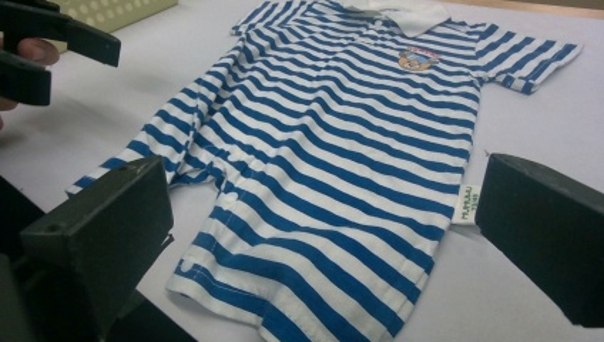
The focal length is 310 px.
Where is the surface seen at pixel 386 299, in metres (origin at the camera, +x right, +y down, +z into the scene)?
(0.042, 0.064, 0.152)

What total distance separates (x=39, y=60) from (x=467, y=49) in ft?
1.289

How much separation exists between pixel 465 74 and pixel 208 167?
250 millimetres

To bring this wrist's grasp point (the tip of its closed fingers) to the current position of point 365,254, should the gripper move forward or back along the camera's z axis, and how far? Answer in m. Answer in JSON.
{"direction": "forward", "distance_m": 0.053}

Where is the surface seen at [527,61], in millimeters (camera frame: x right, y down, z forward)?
(223, -107, 303)

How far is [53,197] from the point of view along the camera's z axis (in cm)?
21.9

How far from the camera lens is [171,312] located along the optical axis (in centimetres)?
15.9

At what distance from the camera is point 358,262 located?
0.163 metres

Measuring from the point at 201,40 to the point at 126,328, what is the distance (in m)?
0.345

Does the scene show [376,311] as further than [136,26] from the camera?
No

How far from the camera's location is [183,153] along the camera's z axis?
0.225 metres

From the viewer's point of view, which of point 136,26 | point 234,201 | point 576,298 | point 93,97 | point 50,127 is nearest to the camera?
point 576,298

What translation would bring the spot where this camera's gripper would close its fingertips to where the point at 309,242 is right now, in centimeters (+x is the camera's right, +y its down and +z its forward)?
(-0.4, 3.3, 5.7)

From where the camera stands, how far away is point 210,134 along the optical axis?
0.249 m

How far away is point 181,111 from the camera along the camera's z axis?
244 millimetres

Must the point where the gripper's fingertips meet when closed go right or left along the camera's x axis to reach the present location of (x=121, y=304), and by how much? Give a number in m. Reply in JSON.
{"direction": "left", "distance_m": 0.047}

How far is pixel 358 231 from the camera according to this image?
0.584 feet

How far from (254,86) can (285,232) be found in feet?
0.561

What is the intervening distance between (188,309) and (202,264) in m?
0.023

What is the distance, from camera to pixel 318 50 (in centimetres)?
35.1

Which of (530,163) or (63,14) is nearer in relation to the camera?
(530,163)

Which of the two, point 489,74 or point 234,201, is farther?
point 489,74

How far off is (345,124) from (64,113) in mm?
267

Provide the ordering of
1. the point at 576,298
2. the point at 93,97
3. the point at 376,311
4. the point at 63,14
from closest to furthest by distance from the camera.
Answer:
the point at 576,298 < the point at 376,311 < the point at 63,14 < the point at 93,97

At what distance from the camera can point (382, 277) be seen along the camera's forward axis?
0.159 m

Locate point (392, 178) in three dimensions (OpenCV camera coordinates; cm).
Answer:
(6.2, 0.5, 20.9)

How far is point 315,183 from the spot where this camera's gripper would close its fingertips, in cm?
9.9
